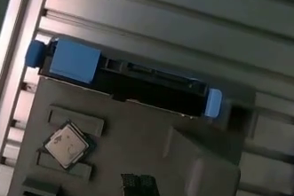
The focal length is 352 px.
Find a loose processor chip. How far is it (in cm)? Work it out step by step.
Position in the image: (67, 146)
Edges: (54, 158), (82, 131)
Span in the image = √((82 − 54)² + (158 − 131)²) = 39 px
Physical span ≈ 3.8 cm
Distance = focal length × physical span ÷ span in the image = 352 × 3.8 ÷ 39 = 34.3 cm
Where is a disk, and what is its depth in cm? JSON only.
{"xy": [126, 81], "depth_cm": 21.0}
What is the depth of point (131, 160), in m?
0.35
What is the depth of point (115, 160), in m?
0.35
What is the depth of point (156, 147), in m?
0.35
